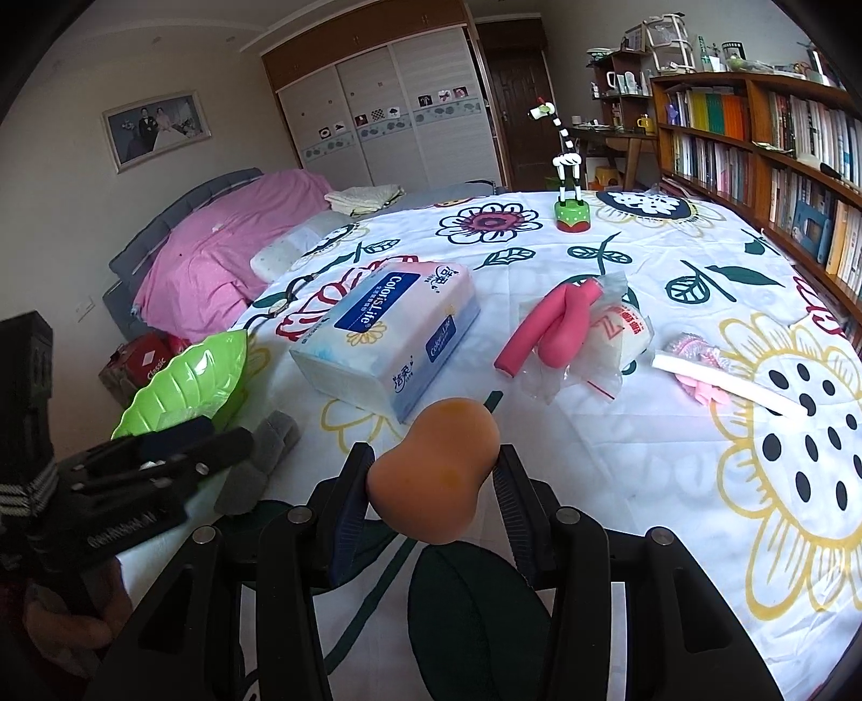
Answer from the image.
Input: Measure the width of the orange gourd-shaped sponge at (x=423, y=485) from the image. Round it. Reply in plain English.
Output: The orange gourd-shaped sponge at (x=423, y=485): about 3 cm.
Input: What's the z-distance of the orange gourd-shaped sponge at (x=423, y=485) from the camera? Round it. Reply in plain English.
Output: I'd say 9 cm.
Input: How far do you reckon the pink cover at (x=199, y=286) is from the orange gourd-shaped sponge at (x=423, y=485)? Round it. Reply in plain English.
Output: Close to 155 cm.
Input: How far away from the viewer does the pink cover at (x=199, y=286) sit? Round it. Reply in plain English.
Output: 118 cm from the camera.
